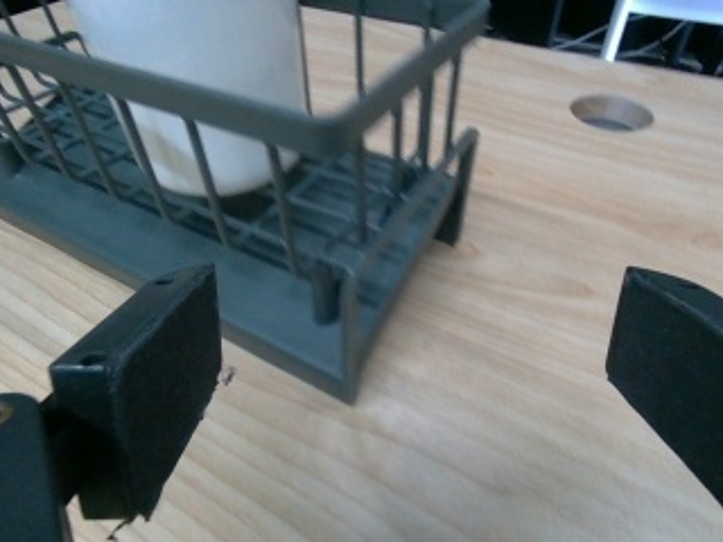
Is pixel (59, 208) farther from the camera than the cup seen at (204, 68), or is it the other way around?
pixel (59, 208)
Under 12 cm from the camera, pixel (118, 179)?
No.
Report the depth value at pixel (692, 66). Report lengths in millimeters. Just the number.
1694
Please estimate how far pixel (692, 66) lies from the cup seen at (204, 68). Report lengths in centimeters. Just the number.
207
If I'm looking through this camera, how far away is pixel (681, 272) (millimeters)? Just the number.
208
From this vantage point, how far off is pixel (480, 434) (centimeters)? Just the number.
16
